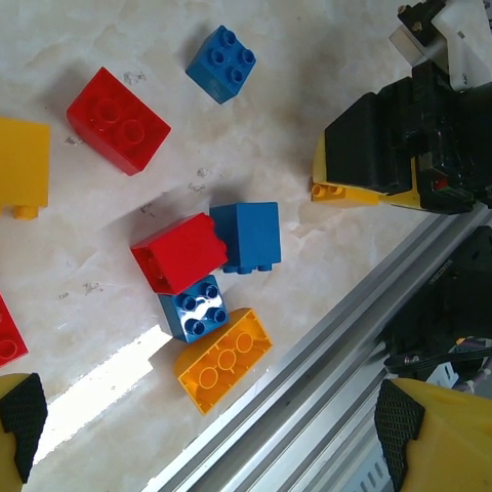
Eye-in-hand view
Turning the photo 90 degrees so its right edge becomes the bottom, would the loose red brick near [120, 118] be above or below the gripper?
Above

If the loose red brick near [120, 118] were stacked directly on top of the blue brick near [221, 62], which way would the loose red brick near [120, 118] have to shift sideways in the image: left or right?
Right

